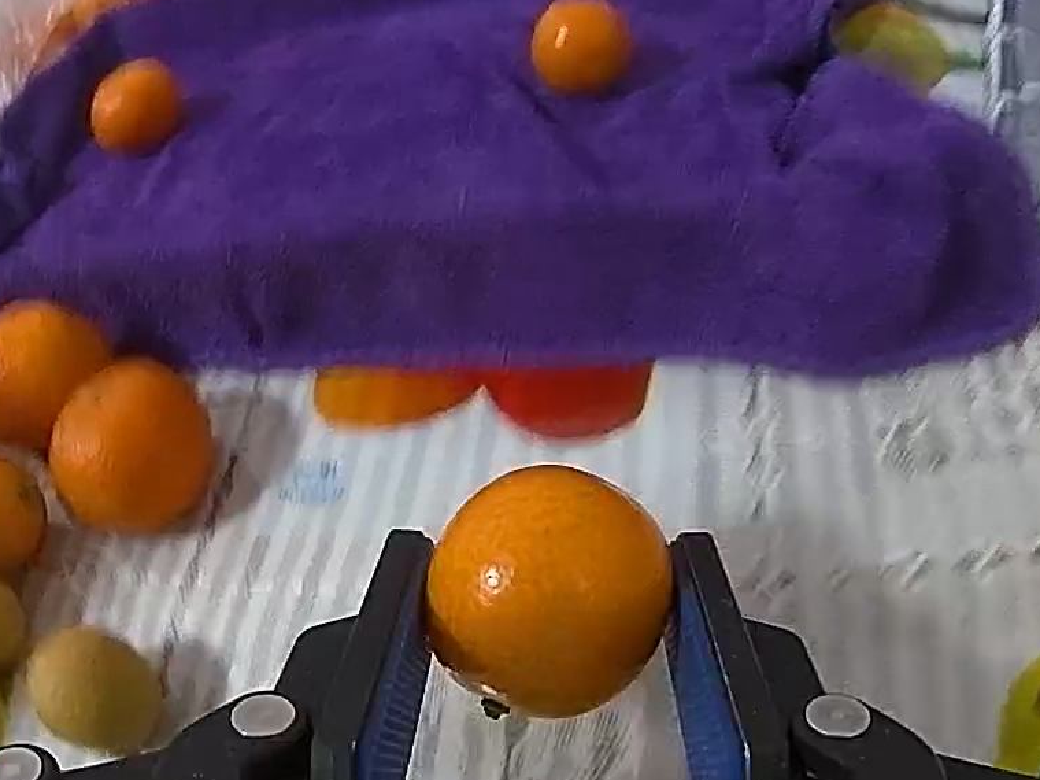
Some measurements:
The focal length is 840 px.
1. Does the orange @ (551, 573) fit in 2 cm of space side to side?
no
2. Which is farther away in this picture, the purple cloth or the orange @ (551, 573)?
the purple cloth
